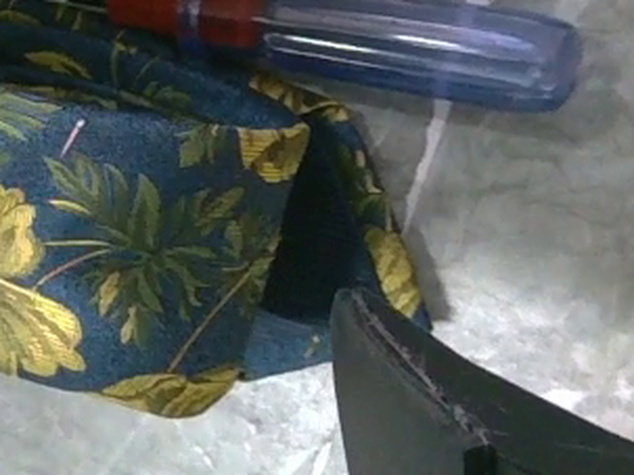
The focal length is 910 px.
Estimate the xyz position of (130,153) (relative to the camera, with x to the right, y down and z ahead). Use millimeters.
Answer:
(-31, -14, 148)

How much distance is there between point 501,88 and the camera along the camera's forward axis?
0.547 feet

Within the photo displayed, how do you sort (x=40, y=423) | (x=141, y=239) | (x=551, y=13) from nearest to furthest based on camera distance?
(x=141, y=239) → (x=551, y=13) → (x=40, y=423)

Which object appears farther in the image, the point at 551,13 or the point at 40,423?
the point at 40,423

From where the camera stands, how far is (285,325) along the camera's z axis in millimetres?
205

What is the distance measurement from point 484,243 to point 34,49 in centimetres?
10.7

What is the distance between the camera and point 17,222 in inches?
6.20

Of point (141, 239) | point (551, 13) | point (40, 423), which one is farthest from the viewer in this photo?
point (40, 423)

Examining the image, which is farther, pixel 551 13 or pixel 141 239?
pixel 551 13

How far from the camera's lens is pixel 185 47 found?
0.20 metres

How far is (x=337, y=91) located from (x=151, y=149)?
0.06 m

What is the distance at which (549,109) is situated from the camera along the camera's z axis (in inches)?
6.66

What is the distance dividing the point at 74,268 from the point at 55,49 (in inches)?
2.66

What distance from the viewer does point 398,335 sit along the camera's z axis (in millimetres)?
119

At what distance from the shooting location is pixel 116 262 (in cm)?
15.6

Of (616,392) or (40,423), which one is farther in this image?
(40,423)

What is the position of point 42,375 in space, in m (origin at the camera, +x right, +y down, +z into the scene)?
(-0.051, 0.026, 0.164)

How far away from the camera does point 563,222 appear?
0.18m

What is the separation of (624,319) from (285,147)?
0.235 feet

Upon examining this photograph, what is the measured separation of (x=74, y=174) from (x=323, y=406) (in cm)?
9.0

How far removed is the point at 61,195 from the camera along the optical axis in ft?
0.50

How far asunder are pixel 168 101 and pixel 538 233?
80 millimetres

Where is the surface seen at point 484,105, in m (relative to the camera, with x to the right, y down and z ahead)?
(0.030, -0.024, 0.172)
